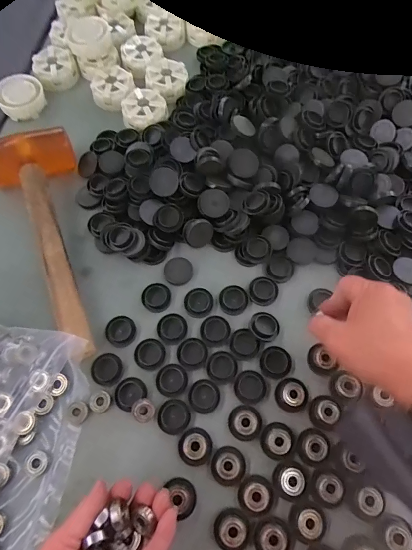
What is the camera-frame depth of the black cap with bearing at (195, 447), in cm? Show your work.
Edges: (195, 427), (195, 466)
Real size across the line of sight ~ 3.6 cm
Size in the image = 466 - 427 = 39 px
Focal length ~ 370 px
Distance = focal length * real size / size in the image = 370 * 3.6 / 39 = 34.2 cm
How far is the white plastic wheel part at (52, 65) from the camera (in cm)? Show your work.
Edges: (31, 68), (78, 68)
Real size across the line of sight ~ 6.8 cm
Size in the image = 78 - 31 = 47 px
Distance = focal length * real size / size in the image = 370 * 6.8 / 47 = 53.5 cm
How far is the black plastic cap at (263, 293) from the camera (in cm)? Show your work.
Edges: (248, 291), (278, 291)
Real size across the line of sight ~ 3.4 cm
Size in the image = 278 - 248 = 30 px
Distance = focal length * real size / size in the image = 370 * 3.4 / 30 = 41.9 cm
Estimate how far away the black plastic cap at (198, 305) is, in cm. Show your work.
Edges: (183, 303), (213, 303)
Real size across the line of sight ~ 3.3 cm
Size in the image = 213 - 183 = 30 px
Distance = focal length * real size / size in the image = 370 * 3.3 / 30 = 40.7 cm
